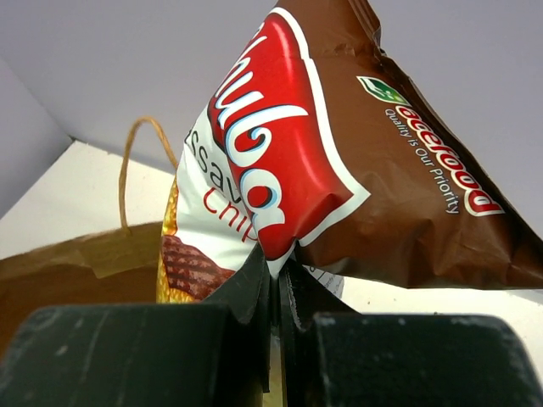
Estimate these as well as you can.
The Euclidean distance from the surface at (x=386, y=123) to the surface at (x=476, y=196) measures 0.037 m.
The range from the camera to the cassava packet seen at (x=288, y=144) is 0.108 m.
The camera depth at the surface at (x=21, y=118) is 0.610 m.
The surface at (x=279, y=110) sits 0.114 m from the camera.
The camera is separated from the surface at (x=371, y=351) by 0.031 m.
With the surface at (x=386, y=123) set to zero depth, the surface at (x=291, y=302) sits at -0.033 m.
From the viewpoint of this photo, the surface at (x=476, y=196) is 0.103 m away.
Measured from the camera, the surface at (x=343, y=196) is 0.100 m away.
